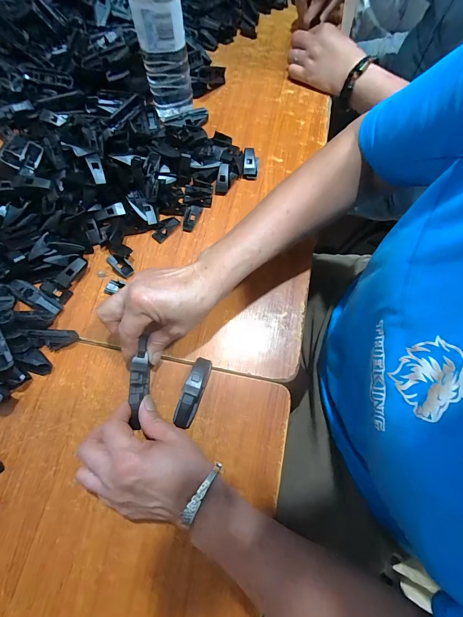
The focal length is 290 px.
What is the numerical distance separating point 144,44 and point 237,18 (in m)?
0.304

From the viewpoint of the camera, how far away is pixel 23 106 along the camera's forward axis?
461mm

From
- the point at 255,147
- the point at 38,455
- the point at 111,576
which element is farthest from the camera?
the point at 255,147

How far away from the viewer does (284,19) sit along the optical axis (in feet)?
1.931

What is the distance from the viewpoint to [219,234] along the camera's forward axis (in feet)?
1.348

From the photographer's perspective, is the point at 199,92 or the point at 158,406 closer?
the point at 158,406

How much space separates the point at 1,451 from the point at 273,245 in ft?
1.210

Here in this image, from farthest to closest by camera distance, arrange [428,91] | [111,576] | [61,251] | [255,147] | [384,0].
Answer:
[384,0] → [255,147] → [61,251] → [111,576] → [428,91]

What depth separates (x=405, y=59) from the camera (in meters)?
0.629

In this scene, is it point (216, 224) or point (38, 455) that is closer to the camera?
point (38, 455)

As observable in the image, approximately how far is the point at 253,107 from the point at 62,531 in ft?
2.100

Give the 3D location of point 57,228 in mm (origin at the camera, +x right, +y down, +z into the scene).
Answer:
(-224, -103, 375)

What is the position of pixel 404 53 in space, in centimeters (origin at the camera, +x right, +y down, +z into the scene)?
(37.4, -55.2, 62.9)

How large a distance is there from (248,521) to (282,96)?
2.007 ft

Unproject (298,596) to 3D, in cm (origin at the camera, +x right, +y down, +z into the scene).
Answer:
(5.2, 22.4, 22.6)

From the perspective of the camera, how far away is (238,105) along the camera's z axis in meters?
0.496

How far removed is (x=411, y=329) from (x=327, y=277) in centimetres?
25.5

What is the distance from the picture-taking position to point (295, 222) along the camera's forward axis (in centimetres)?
30.3

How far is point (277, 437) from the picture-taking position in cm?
31.5

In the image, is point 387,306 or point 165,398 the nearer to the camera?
point 387,306

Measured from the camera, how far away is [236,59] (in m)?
0.536

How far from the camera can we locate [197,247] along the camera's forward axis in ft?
1.309

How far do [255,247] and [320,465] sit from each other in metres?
0.280
